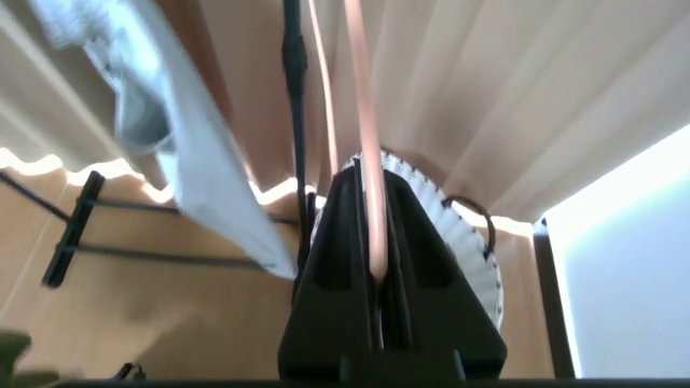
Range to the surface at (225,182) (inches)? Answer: 17.5 inches.
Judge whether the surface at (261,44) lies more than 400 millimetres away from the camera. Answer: Yes.
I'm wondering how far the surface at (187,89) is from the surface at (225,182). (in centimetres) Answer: 16.2 centimetres.
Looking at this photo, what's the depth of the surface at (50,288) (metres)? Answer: 1.012 metres.
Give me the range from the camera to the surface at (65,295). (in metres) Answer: 1.009 metres.
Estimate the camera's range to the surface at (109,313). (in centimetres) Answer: 100.3 centimetres.
